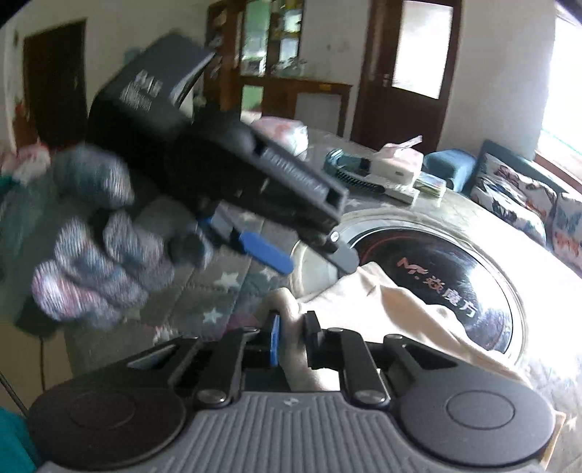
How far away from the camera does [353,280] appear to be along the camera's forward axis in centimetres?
24.0

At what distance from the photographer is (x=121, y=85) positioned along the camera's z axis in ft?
0.304

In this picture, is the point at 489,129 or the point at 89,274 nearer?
the point at 89,274

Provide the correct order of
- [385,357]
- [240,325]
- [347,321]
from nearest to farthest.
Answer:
1. [385,357]
2. [347,321]
3. [240,325]

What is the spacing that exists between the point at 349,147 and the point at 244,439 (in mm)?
713

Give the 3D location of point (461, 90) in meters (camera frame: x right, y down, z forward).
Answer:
(1.311, -1.245, 1.490)

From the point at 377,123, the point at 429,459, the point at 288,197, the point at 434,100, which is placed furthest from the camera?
the point at 377,123

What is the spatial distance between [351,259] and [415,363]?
0.127m

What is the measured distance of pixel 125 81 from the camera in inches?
3.69

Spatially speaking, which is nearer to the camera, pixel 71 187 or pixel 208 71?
pixel 71 187

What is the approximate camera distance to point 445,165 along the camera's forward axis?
1.182m

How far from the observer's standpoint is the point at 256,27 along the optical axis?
312.9 centimetres

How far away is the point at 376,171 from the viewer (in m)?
0.481

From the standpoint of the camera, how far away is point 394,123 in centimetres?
219.0

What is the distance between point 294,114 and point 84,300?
2996mm

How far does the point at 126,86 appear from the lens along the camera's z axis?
9.4 cm

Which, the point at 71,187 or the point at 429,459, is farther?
the point at 71,187

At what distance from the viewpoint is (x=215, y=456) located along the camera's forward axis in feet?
0.123

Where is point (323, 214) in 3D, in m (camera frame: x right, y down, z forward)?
(0.017, -0.019, 0.136)

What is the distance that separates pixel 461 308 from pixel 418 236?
0.136 m

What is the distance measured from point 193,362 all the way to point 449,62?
243.1cm

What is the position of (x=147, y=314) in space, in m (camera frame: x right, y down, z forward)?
(-0.128, 0.056, 0.216)

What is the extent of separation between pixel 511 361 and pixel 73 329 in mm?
432
